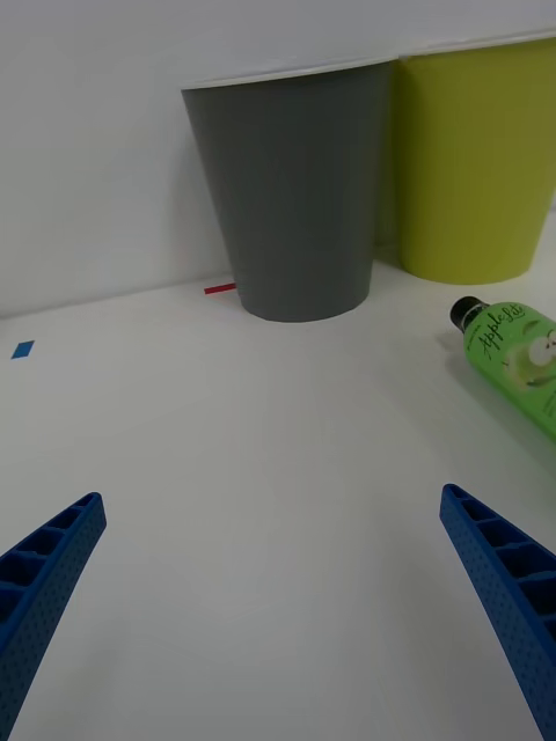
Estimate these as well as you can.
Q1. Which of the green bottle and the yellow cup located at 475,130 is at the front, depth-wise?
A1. the green bottle

